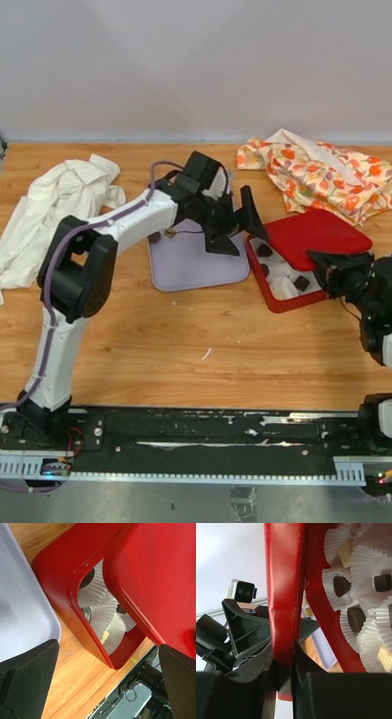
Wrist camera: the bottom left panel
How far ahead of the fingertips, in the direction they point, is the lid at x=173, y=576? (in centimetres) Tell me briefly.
It's 6 centimetres.
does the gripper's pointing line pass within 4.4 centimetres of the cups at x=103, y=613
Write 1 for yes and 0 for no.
1
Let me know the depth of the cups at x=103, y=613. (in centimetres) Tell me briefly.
Around 21 centimetres.
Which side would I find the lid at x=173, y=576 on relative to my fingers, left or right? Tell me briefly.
Right!
